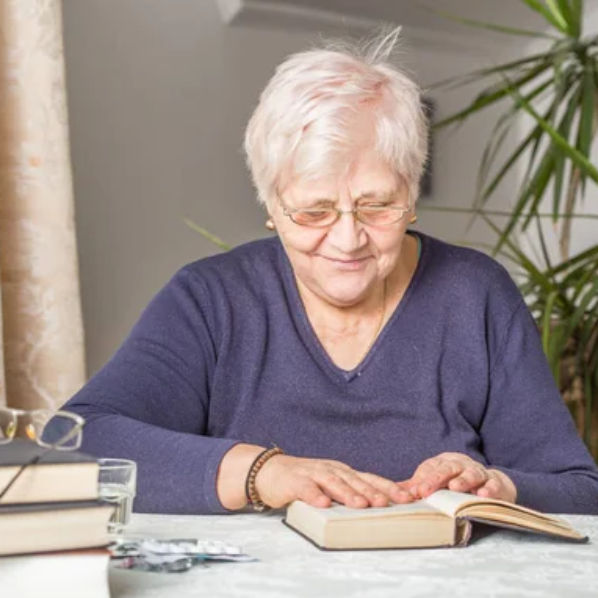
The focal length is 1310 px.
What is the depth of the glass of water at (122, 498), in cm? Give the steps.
Opposite edges: (116, 458), (118, 535)
Real span ~ 8.1 cm
Span in the image = sqrt((118 - 116)**2 + (535 - 458)**2) = 77 px
Distance = focal length * real span / span in the image = 1310 * 8.1 / 77 = 137.8 cm
